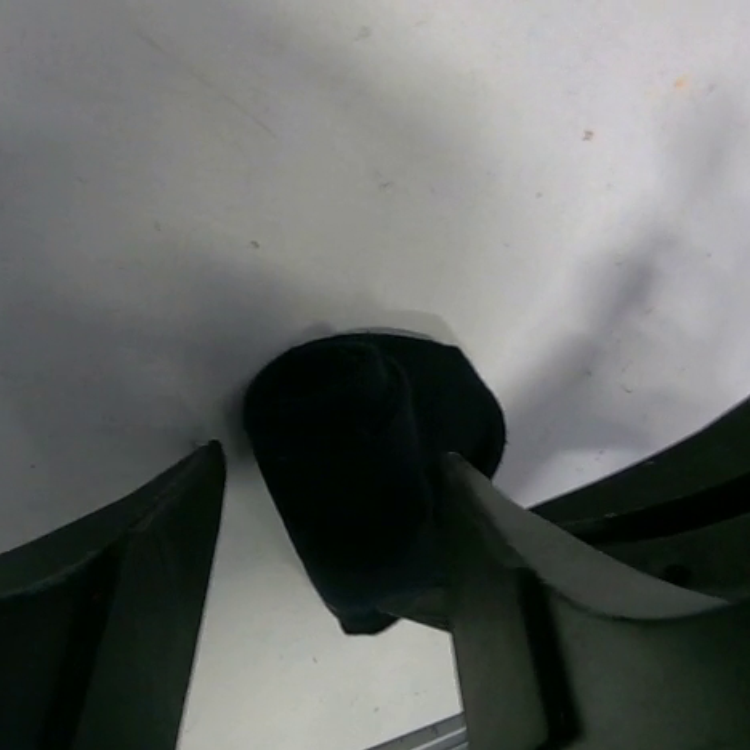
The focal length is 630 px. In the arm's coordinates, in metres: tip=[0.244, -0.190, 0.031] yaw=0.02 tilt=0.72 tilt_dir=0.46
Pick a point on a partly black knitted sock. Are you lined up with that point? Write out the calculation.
Partly black knitted sock: pixel (353, 415)
Spot straight below the gripper: (312, 449)
Gap right in the image ≈ 0.011 m
Gap up in the image ≈ 0.007 m
Image right, in the arm's axes = (cos(yaw), sin(yaw)) = (cos(0.02), sin(0.02)) = (1.000, 0.020)
Image up, in the arm's axes = (-sin(yaw), cos(yaw)) = (-0.020, 1.000)
Move = gap right × image right + gap up × image up = 0.011 × (1.000, 0.020) + 0.007 × (-0.020, 1.000) = (0.011, 0.007) m
New position = tip + move = (0.244, -0.190) + (0.011, 0.007) = (0.255, -0.183) m
Distance to move = √(0.011² + 0.007²) = 0.013 m
Lined up (within 0.02 m)? 0.013 < 0.02, so yes
